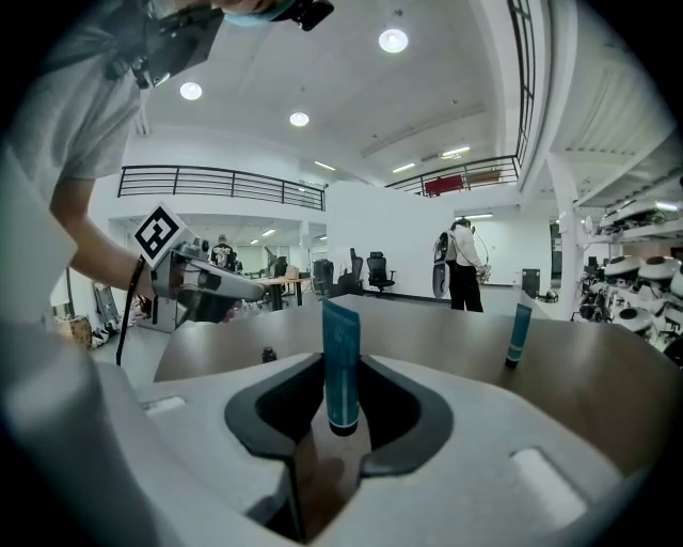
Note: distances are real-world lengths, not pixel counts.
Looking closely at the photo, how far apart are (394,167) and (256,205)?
678.7 centimetres

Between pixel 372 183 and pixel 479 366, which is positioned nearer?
pixel 479 366

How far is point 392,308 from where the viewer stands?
611 mm

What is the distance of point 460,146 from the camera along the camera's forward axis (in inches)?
187.26

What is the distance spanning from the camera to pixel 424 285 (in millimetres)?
3345

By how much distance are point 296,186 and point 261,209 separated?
1649 mm

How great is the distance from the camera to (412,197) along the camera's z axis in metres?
3.29

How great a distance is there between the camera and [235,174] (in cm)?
341.3

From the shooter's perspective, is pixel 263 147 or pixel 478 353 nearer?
pixel 478 353

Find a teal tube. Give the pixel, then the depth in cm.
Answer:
[342,369], 9.2 cm

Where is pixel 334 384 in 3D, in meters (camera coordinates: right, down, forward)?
(-0.006, 0.070, 0.096)

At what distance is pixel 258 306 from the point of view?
3.50 m

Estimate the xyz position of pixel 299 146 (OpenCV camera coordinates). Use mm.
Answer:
(-1559, -4595, 4626)

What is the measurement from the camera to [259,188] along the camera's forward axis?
13.002 feet

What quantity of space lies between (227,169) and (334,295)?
4404 mm

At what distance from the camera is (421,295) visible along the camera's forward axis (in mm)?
3405

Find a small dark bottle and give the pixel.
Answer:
(269, 353)

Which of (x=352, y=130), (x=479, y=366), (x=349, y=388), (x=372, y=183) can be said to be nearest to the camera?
(x=349, y=388)

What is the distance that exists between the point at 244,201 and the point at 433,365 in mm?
4880
